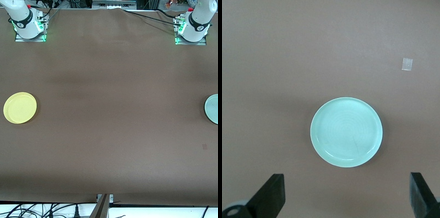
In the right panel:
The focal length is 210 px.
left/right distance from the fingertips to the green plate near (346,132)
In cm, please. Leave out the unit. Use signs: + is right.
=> -2.7
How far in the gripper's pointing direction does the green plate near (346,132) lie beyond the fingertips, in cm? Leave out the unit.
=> 39.1
